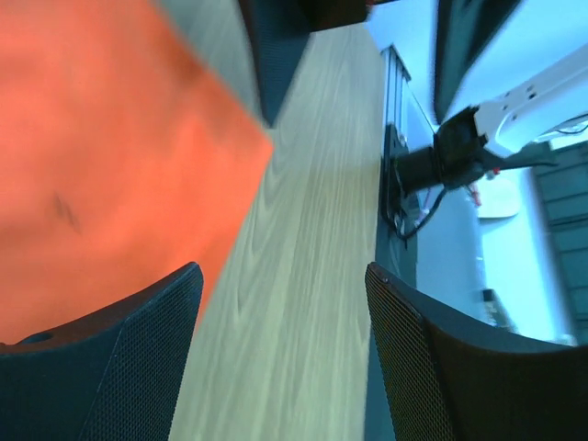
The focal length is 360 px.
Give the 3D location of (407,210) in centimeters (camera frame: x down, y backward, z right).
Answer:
(-2.2, -54.2, 16.7)

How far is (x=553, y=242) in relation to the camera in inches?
91.05

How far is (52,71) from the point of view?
0.189 m

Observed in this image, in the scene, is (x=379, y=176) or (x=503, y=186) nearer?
(x=379, y=176)

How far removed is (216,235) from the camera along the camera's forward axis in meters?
0.252

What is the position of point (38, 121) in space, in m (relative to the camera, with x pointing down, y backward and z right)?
(-0.052, -0.177, -0.129)

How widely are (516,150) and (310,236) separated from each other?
28.8 centimetres

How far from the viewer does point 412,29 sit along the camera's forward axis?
2.249ft

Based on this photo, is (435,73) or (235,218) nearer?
(435,73)

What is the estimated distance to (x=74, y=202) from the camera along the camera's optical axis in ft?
0.595

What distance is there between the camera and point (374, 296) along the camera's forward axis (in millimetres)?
135

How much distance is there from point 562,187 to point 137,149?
9.551 ft

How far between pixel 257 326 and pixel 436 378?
20.1cm

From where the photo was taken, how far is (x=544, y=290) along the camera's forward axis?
2.213 meters

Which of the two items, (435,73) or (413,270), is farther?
(413,270)

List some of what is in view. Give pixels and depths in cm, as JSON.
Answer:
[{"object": "orange t-shirt", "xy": [102, 165], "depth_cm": 19.8}]

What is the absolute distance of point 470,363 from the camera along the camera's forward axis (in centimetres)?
6.1

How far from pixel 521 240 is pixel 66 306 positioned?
2778mm
